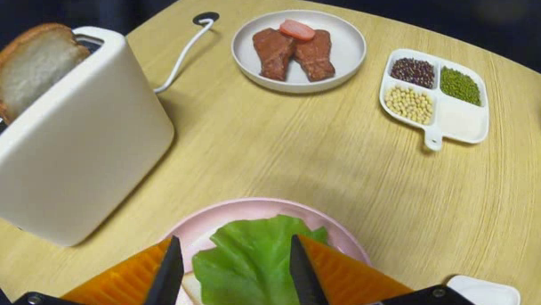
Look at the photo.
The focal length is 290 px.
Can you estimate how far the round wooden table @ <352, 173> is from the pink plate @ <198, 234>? 17.3cm.
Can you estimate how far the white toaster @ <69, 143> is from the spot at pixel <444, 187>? 37.1cm.
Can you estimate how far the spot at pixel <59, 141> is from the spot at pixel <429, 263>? 35.4cm.
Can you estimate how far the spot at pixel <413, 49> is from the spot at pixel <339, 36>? 13.3cm.
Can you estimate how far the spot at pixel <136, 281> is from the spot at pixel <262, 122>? 28.4cm.
